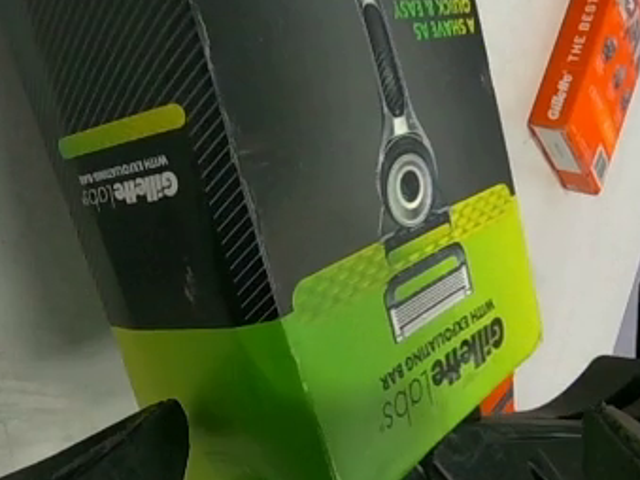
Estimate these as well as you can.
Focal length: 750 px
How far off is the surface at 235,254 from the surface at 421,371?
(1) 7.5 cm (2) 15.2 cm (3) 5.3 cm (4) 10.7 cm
(3) 5.3 cm
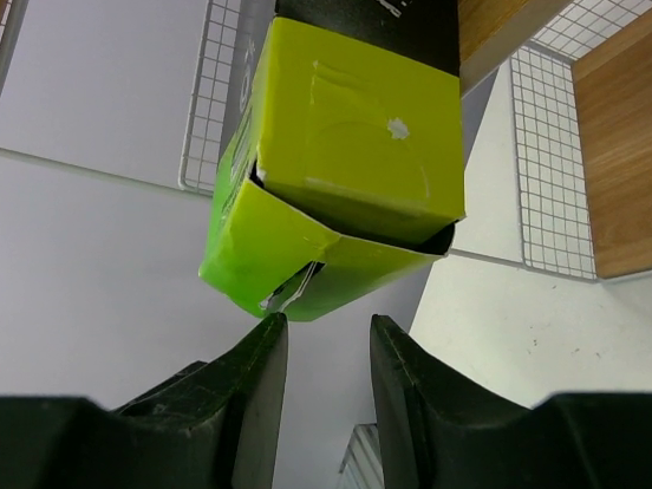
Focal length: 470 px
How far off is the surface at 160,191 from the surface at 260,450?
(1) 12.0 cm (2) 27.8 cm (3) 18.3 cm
(3) 18.3 cm
